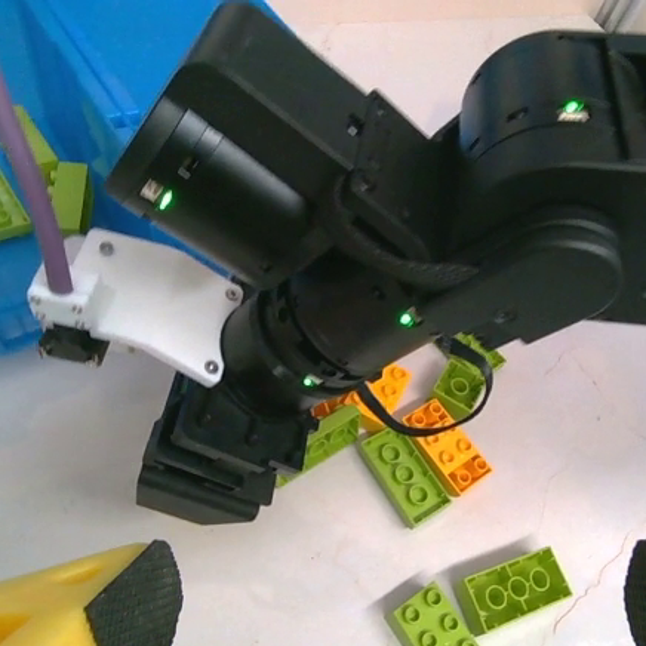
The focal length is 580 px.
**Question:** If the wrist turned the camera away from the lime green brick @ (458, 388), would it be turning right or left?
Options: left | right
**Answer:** left

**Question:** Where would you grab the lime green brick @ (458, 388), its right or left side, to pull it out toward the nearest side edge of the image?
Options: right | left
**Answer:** right

